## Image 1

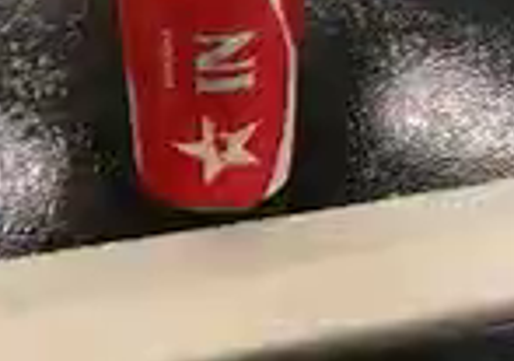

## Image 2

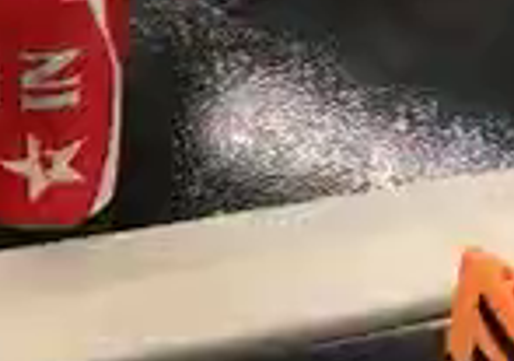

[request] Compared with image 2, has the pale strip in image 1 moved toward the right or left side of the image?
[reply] right
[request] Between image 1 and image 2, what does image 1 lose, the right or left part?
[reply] right
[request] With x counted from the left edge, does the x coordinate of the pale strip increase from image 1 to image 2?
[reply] no
